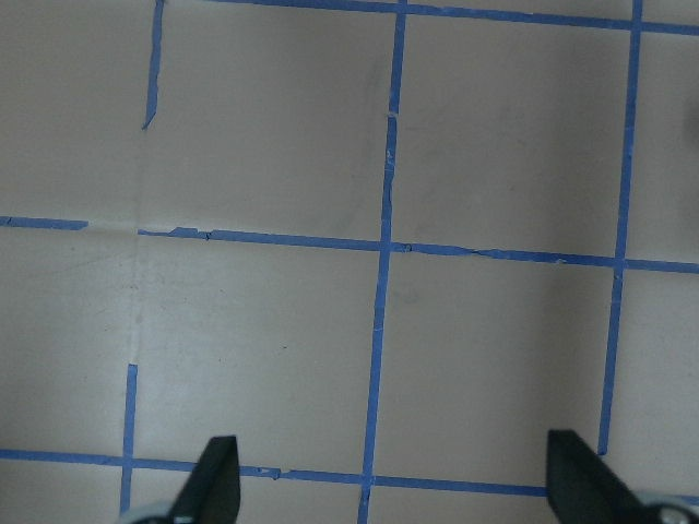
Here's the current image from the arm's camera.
[request] please estimate depth for the spot at (340, 193)
Answer in inches. Leave out the unit.
[reply] 20.3
[request] I'm wondering how far the spot at (340, 193) is from the spot at (260, 21). Answer in inches. Leave out the unit.
[reply] 7.5
[request] Looking at this photo, what's the depth of the spot at (410, 407)? Answer in inches. Leave out the unit.
[reply] 20.4
[request] Camera distance of the spot at (222, 381)? Answer in inches. Leave out the unit.
[reply] 20.5
[request] 14 in: is the spot at (260, 21) farther than that from the camera?
[reply] Yes
[request] What's the as-the-crow-flies distance from the spot at (410, 407) to the spot at (108, 307)? Answer in inches. Leave out the unit.
[reply] 12.8
[request] What is the distance between the camera and the spot at (332, 391)? Answer in inches. Leave out the unit.
[reply] 20.5
